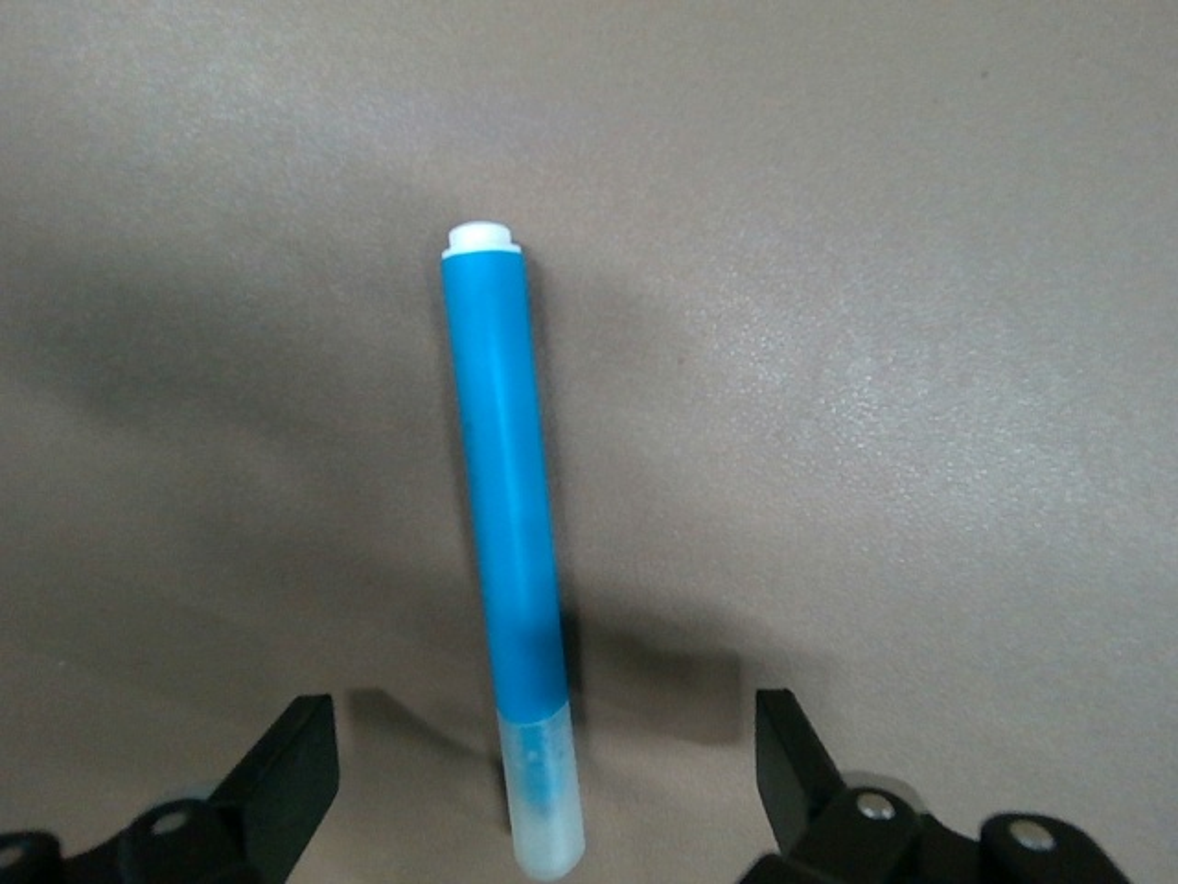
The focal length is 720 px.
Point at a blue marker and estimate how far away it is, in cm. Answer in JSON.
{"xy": [485, 280], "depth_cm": 12.2}
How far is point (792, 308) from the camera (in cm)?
13.7
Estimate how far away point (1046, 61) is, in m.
0.130
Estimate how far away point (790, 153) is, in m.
0.133
